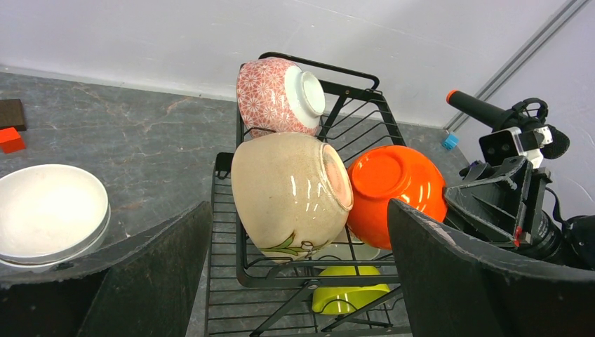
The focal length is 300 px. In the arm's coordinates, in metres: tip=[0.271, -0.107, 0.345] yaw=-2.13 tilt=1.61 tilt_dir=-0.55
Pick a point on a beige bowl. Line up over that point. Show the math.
Beige bowl: at (290, 179)
Spot straight below the gripper: (252, 280)
Offset right in the image ~ 0.010 m
Offset up in the image ~ 0.056 m
Image right, in the arm's axes = (cos(yaw), sin(yaw)) = (cos(-2.13), sin(-2.13)) = (-0.531, -0.848)
Image up, in the arm's axes = (-sin(yaw), cos(yaw)) = (0.848, -0.531)
Move = offset right * image right + offset up * image up = 0.010 * (-0.531, -0.848) + 0.056 * (0.848, -0.531) = (0.042, -0.038) m
Target = tip + move = (0.271, -0.107) + (0.042, -0.038) = (0.313, -0.145) m
Length of the move = sqrt(0.042**2 + (-0.038)**2) = 0.057 m
Already lined up (within 0.02 m)? 0.057 >= 0.02, so no
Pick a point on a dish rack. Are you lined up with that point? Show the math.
Dish rack: at (244, 276)
Spot straight below the gripper: (252, 280)
Offset right in the image ~ -0.006 m
Offset up in the image ~ 0.002 m
Image right, in the arm's axes = (cos(yaw), sin(yaw)) = (cos(-2.13), sin(-2.13)) = (-0.531, -0.848)
Image up, in the arm's axes = (-sin(yaw), cos(yaw)) = (0.848, -0.531)
Move = offset right * image right + offset up * image up = -0.006 * (-0.531, -0.848) + 0.002 * (0.848, -0.531) = (0.005, 0.004) m
Target = tip + move = (0.271, -0.107) + (0.005, 0.004) = (0.276, -0.103) m
Length of the move = sqrt(0.005**2 + 0.004**2) = 0.006 m
Lined up (within 0.02 m)? 0.006 < 0.02, so yes
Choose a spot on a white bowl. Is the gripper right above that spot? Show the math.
White bowl: at (55, 205)
Spot straight below the gripper: (252, 280)
Offset right in the image ~ -0.213 m
Offset up in the image ~ 0.122 m
Image right, in the arm's axes = (cos(yaw), sin(yaw)) = (cos(-2.13), sin(-2.13)) = (-0.531, -0.848)
Image up, in the arm's axes = (-sin(yaw), cos(yaw)) = (0.848, -0.531)
Move = offset right * image right + offset up * image up = -0.213 * (-0.531, -0.848) + 0.122 * (0.848, -0.531) = (0.217, 0.116) m
Target = tip + move = (0.271, -0.107) + (0.217, 0.116) = (0.488, 0.009) m
Length of the move = sqrt(0.217**2 + 0.116**2) = 0.246 m
Lined up (within 0.02 m)? 0.246 >= 0.02, so no
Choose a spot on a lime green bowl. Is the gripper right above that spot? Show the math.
Lime green bowl: at (337, 300)
Spot straight below the gripper: (252, 280)
Offset right in the image ~ 0.170 m
Offset up in the image ~ 0.069 m, ignoring height (the point only appears below the landing spot because of the viewpoint)
Image right, in the arm's axes = (cos(yaw), sin(yaw)) = (cos(-2.13), sin(-2.13)) = (-0.531, -0.848)
Image up, in the arm's axes = (-sin(yaw), cos(yaw)) = (0.848, -0.531)
Move = offset right * image right + offset up * image up = 0.170 * (-0.531, -0.848) + 0.069 * (0.848, -0.531) = (-0.032, -0.181) m
Target = tip + move = (0.271, -0.107) + (-0.032, -0.181) = (0.239, -0.288) m
Length of the move = sqrt((-0.032)**2 + (-0.181)**2) = 0.184 m
Lined up (within 0.02 m)? 0.184 >= 0.02, so no
